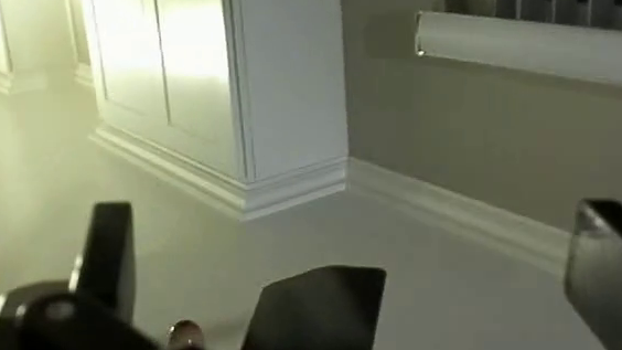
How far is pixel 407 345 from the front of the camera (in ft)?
4.753

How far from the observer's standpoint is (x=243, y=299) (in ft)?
5.307

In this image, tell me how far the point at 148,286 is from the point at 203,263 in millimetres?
146

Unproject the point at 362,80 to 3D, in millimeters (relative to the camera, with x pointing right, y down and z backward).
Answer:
(125, -239, -2061)

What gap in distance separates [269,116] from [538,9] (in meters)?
0.677

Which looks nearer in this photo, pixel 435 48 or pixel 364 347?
pixel 364 347

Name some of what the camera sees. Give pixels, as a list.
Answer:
- fob (185, 333)

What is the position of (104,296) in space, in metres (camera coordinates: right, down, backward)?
(-0.033, 0.019, -0.125)

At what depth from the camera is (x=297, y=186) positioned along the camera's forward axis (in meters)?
2.088

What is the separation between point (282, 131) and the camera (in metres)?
2.035

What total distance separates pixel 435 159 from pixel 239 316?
2.131 feet

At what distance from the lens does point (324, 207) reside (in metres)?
2.055

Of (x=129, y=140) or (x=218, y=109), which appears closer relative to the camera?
(x=218, y=109)

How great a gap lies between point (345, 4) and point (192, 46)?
39.9 centimetres

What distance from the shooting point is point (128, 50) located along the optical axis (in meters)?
2.393

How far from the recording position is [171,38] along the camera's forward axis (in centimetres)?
213.6

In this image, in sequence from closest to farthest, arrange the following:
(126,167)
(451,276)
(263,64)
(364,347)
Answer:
(364,347) < (451,276) < (263,64) < (126,167)

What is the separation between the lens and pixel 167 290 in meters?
1.671
